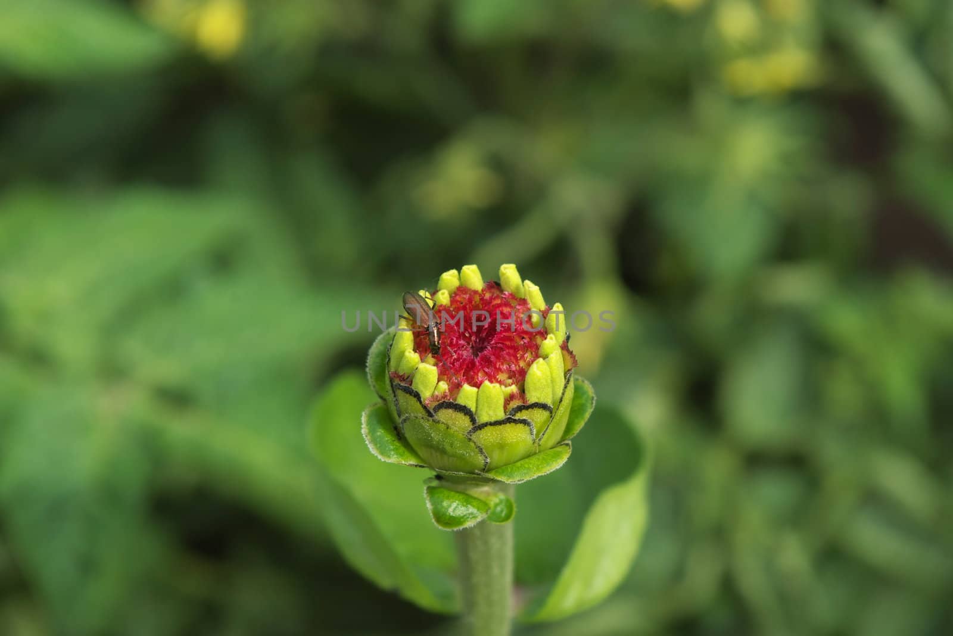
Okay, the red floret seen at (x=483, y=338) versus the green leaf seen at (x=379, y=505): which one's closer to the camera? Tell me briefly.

Looks like the red floret.

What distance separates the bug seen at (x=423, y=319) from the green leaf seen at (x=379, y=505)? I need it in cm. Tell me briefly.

Roughly 3.8 cm in a straight line.

